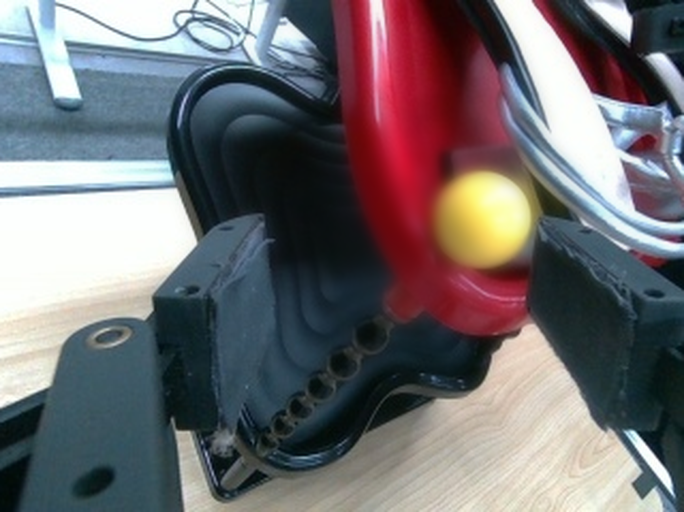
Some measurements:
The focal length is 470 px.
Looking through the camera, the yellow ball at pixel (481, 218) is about 14.2cm away.
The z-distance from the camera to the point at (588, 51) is 27.7cm.
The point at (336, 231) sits 40.0cm from the camera.
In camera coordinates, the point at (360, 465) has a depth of 44.2cm.
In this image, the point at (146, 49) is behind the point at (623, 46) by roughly 145.3cm.
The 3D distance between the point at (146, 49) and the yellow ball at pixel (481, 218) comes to 189.2cm.
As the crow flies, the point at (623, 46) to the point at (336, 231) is 24.2cm.
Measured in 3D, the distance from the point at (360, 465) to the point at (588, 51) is 39.2cm.
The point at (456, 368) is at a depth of 42.3cm.
